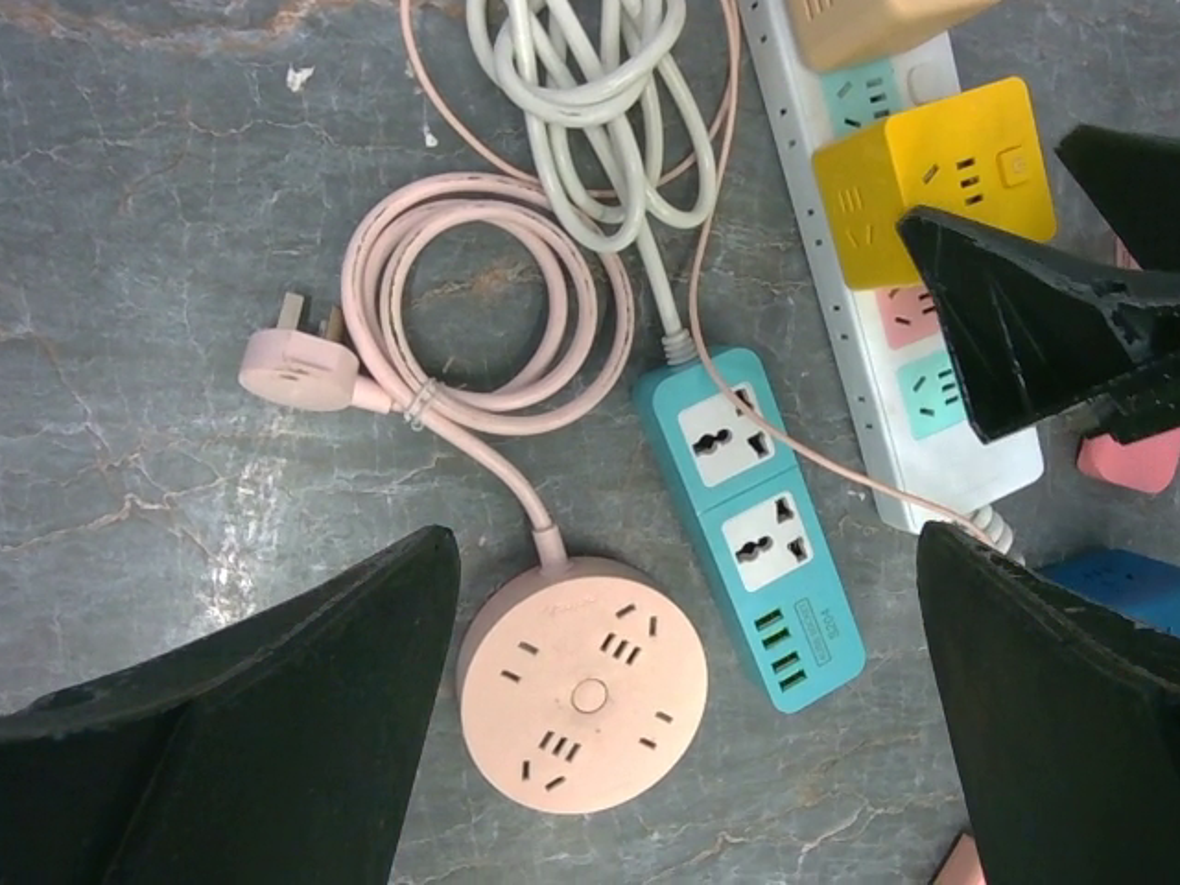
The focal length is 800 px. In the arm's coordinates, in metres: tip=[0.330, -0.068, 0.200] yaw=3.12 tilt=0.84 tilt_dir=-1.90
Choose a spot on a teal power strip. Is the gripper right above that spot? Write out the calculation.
Teal power strip: pixel (732, 474)
Where the gripper would land: (540, 451)
Error right in the picture ≈ 0.072 m
Error up in the picture ≈ -0.009 m
Picture right, in the arm's axes = (cos(yaw), sin(yaw)) = (cos(3.12), sin(3.12)) = (-1.000, 0.022)
Picture up, in the arm's axes = (-sin(yaw), cos(yaw)) = (-0.022, -1.000)
Move = error right · picture right + error up · picture up = 0.072 · (-1.000, 0.022) + (-0.009) · (-0.022, -1.000) = (-0.072, 0.011) m
Target = tip + move = (0.330, -0.068) + (-0.072, 0.011) = (0.258, -0.057) m
Length of the move = √((-0.072)² + 0.011²) = 0.073 m
Lined up (within 0.02 m)? 0.073 ≥ 0.02, so no
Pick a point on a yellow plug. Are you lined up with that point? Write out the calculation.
Yellow plug: pixel (950, 157)
Where the gripper would land: (540, 451)
Error right in the picture ≈ 0.127 m
Error up in the picture ≈ 0.105 m
Picture right, in the arm's axes = (cos(yaw), sin(yaw)) = (cos(3.12), sin(3.12)) = (-1.000, 0.022)
Picture up, in the arm's axes = (-sin(yaw), cos(yaw)) = (-0.022, -1.000)
Move = error right · picture right + error up · picture up = 0.127 · (-1.000, 0.022) + 0.105 · (-0.022, -1.000) = (-0.129, -0.102) m
Target = tip + move = (0.330, -0.068) + (-0.129, -0.102) = (0.201, -0.170) m
Length of the move = √((-0.129)² + (-0.102)²) = 0.164 m
Lined up (within 0.02 m)? 0.164 ≥ 0.02, so no
